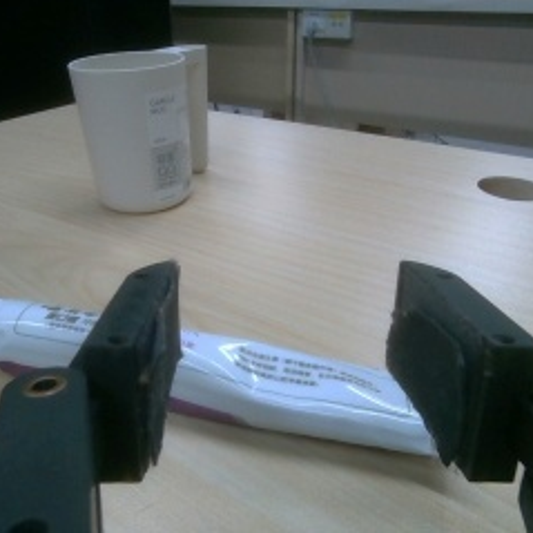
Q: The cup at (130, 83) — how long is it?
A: 11.5 cm
